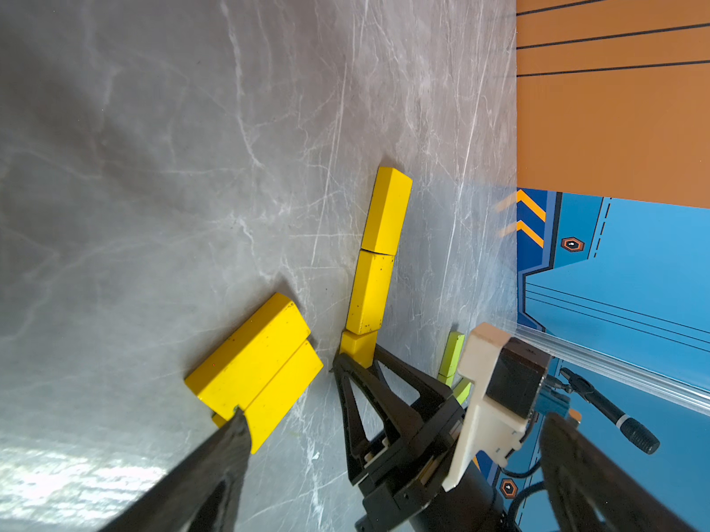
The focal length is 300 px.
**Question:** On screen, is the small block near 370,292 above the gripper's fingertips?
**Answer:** Yes

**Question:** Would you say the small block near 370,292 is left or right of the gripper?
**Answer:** left

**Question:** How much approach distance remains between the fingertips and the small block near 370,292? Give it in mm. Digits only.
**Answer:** 133

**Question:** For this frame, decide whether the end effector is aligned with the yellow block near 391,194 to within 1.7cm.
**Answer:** No

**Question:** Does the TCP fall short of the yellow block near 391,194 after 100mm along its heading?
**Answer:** Yes

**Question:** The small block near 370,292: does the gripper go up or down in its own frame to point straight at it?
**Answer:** down

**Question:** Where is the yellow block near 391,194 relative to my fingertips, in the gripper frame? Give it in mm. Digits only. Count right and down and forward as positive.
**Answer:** [-5, -29, 158]

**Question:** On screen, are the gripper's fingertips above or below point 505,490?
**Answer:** Above

